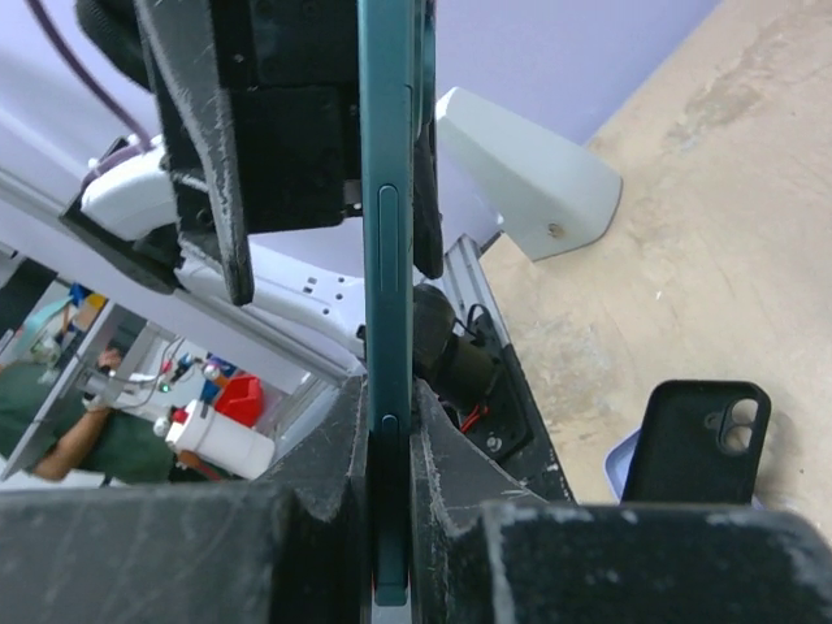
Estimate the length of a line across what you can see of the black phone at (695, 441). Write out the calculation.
True size ≈ 7.6 cm
Endpoints: (639, 440), (764, 444)
Size in pixels = √((764 − 639)² + (444 − 440)²) = 125 px
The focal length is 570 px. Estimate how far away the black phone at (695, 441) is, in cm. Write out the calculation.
Depth = focal length × true size ÷ size in pixels = 570 × 7.6 ÷ 125 = 34.7 cm
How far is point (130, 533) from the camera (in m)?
0.033
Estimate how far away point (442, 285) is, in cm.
80.5
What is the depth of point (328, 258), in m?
0.823
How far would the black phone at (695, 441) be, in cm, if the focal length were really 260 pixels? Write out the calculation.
Depth = focal length × true size ÷ size in pixels = 260 × 7.6 ÷ 125 = 15.8 cm
